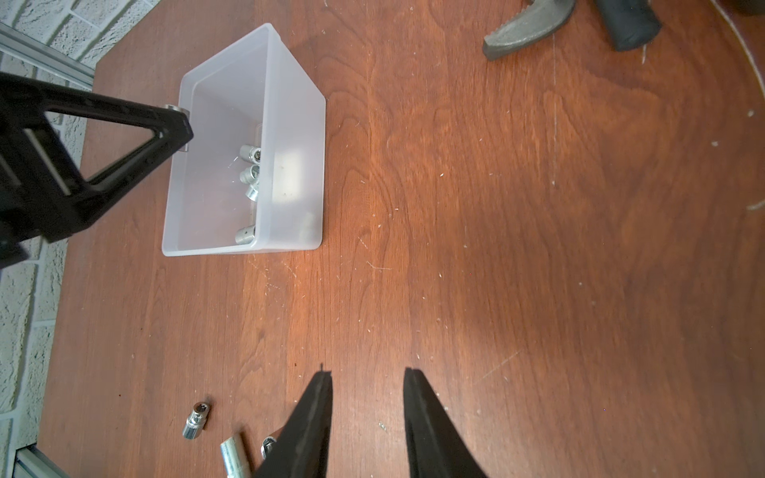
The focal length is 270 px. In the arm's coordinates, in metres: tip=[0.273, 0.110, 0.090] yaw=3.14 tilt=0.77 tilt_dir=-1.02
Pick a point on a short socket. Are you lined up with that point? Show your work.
Short socket: pixel (197, 419)
Going straight down, the gripper lands at: (433, 342)
Gap right in the image ~ -0.226 m
Gap up in the image ~ -0.085 m
Image right, in the arm's axes = (cos(yaw), sin(yaw)) = (cos(3.14), sin(3.14)) = (-1.000, 0.002)
Image up, in the arm's axes = (-sin(yaw), cos(yaw)) = (-0.002, -1.000)
Move = gap right * image right + gap up * image up = -0.226 * (-1.000, 0.002) + (-0.085) * (-0.002, -1.000) = (0.226, 0.085) m
New position = tip + move = (0.273, 0.110) + (0.226, 0.085) = (0.499, 0.195) m
Distance to move = sqrt(0.226**2 + 0.085**2) = 0.241 m
Lined up (within 0.02 m)? 0.241 >= 0.02, so no
